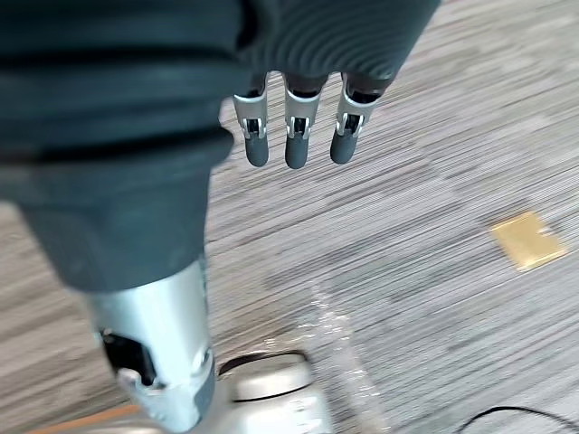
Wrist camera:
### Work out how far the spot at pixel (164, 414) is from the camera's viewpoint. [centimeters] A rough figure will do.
13

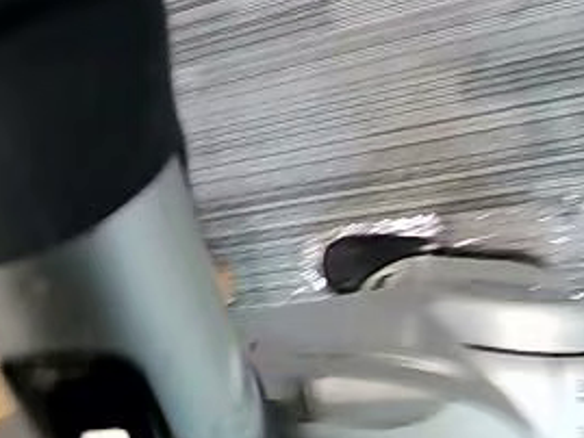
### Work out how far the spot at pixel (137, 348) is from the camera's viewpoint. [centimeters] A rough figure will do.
9

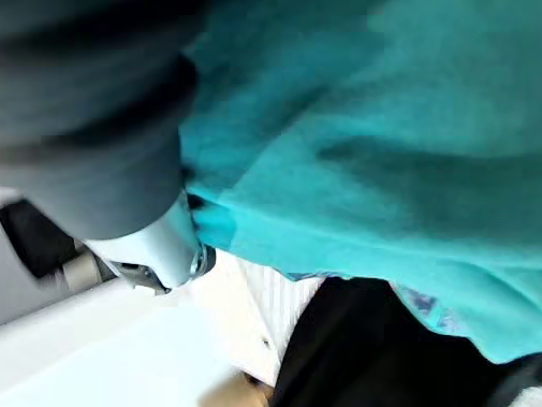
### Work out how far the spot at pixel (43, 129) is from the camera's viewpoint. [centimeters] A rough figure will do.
7

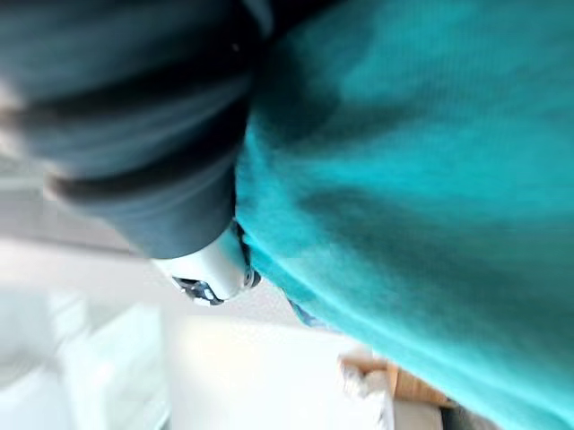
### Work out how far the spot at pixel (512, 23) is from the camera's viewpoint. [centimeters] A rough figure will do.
8

